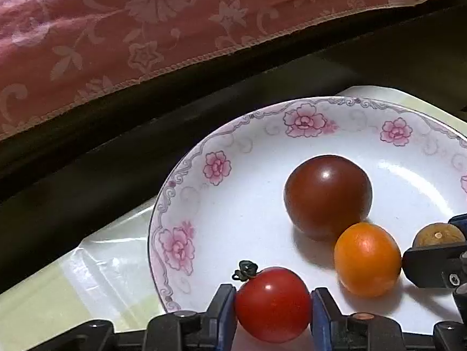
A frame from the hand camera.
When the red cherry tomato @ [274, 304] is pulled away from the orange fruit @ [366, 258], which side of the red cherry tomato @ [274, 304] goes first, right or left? left
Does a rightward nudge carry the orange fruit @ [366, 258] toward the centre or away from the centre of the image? away from the centre
